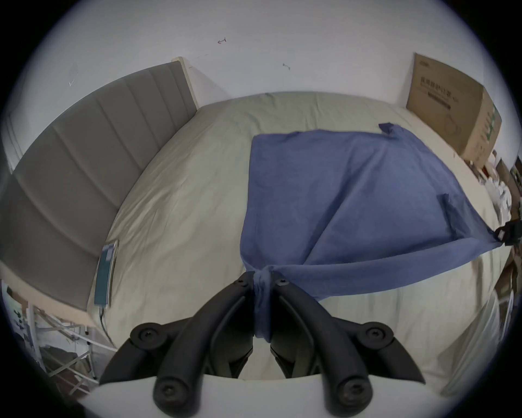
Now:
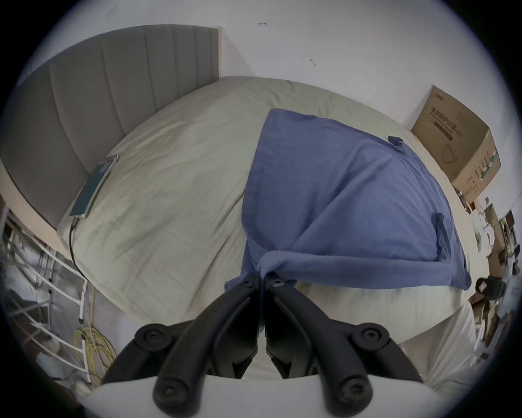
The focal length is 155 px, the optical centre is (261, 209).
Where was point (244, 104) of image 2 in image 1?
[224, 147]
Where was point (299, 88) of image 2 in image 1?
[279, 99]
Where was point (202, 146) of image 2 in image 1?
[189, 224]
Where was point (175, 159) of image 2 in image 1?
[167, 245]
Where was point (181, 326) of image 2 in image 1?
on the gripper
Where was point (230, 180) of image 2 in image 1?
[223, 267]
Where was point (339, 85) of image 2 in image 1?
[319, 83]
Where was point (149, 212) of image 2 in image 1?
[162, 309]
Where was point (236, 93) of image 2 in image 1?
[214, 131]
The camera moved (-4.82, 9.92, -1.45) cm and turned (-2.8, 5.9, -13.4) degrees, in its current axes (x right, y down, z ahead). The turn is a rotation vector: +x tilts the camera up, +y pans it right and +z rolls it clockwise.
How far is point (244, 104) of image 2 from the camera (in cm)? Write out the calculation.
Same point in image 1: (224, 147)
Lens distortion: too large to triangulate
Depth ≈ 39.8 cm
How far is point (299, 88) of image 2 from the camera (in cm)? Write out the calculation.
Same point in image 1: (279, 99)
Lens distortion: too large to triangulate
Depth ≈ 63.3 cm
